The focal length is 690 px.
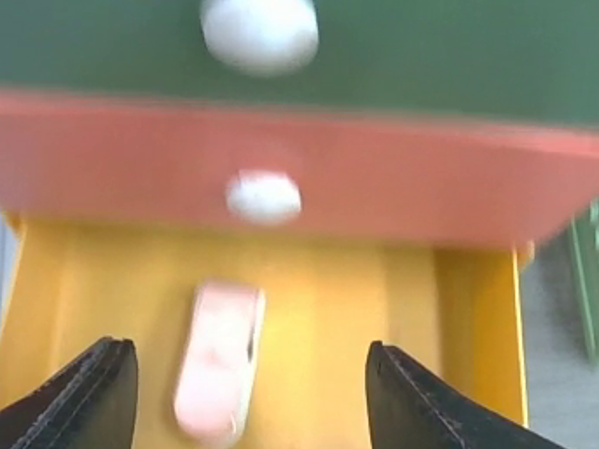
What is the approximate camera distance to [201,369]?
24.8 cm

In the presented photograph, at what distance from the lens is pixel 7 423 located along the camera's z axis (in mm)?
92

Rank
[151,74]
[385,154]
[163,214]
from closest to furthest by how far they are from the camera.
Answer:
[151,74]
[385,154]
[163,214]

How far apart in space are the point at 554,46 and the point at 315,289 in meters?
0.186

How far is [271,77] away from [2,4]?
0.055m

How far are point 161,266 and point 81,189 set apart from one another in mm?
106

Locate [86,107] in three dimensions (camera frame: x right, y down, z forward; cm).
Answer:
(-5.1, -2.8, 16.4)

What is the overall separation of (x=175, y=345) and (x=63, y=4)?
0.186 meters

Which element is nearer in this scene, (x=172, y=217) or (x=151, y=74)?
(x=151, y=74)

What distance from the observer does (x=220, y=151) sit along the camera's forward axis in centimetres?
18.1

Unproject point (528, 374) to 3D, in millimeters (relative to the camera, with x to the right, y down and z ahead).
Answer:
(98, 64, 294)

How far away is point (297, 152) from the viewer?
7.02 inches

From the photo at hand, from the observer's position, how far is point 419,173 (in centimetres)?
18.5

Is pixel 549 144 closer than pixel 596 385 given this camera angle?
Yes

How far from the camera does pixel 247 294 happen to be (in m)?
0.268

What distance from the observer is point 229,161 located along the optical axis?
0.185 metres

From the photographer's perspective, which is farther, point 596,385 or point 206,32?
point 596,385

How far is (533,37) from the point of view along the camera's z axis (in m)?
0.133

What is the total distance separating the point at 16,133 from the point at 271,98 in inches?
2.73

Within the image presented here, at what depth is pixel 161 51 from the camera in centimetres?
14.4

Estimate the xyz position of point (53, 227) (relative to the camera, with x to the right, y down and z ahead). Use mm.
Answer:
(-102, 1, 279)

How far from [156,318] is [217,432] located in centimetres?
7.3

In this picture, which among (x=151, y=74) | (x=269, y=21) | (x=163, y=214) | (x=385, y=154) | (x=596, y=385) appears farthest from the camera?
(x=596, y=385)
